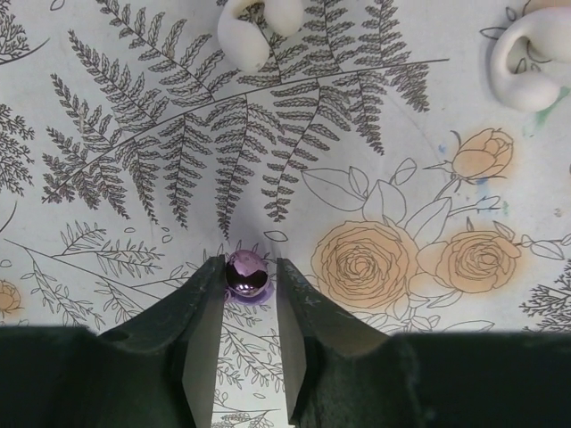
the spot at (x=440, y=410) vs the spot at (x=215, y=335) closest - The spot at (x=440, y=410)
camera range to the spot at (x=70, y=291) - 17.3 cm
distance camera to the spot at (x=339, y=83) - 13.0 cm
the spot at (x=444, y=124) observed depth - 13.2 cm
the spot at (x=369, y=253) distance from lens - 15.0 cm
